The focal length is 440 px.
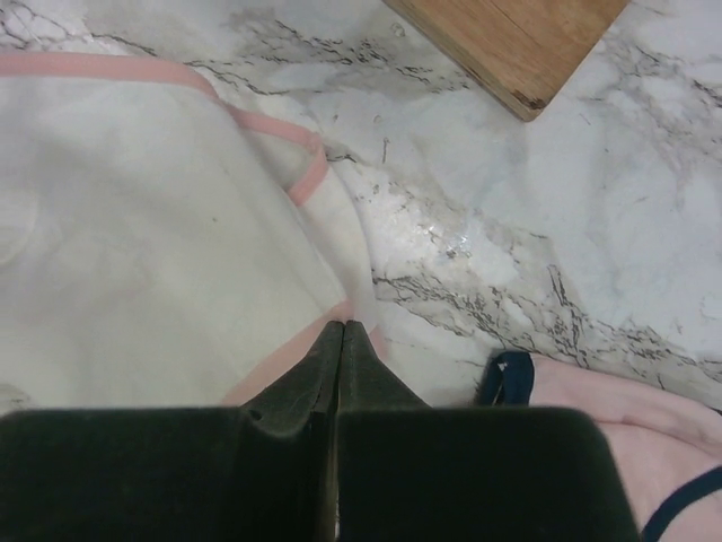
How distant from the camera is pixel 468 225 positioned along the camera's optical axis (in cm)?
20.5

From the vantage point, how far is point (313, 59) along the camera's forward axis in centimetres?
19.3

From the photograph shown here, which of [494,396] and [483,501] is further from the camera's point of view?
[494,396]

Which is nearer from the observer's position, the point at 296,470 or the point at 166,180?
the point at 296,470

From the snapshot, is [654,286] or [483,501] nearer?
[483,501]

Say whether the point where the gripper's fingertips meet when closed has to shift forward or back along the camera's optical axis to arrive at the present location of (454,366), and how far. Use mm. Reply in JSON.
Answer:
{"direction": "forward", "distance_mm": 63}

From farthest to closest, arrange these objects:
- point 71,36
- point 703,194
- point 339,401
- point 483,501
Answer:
point 703,194
point 71,36
point 339,401
point 483,501

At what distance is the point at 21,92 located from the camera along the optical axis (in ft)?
0.717

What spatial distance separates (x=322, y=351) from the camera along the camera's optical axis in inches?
4.44

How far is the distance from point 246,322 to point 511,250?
0.135 meters

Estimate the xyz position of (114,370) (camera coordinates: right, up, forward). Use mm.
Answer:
(-127, -50, 224)

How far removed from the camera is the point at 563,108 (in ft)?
0.662

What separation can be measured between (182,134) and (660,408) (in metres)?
0.273

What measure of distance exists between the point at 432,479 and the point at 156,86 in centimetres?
25.3

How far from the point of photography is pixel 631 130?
0.671 feet

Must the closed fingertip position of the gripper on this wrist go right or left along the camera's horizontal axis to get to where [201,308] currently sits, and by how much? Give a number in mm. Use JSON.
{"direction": "left", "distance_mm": 77}

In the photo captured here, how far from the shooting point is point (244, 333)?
226mm

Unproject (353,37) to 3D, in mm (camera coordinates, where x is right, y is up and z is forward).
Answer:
(-5, 103, 193)

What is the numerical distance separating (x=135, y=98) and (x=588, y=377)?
0.264 m

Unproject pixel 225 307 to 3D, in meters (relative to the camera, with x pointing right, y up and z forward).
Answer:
(-0.071, -0.018, 0.226)

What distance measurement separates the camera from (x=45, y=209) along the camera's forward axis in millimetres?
219

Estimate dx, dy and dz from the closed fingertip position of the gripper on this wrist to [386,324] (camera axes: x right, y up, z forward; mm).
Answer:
(16, -4, 59)

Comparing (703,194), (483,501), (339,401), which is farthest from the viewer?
(703,194)

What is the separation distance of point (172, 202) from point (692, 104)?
255mm

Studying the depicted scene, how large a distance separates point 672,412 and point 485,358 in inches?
3.69

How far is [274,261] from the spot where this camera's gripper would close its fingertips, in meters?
0.092

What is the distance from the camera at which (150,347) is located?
224 millimetres
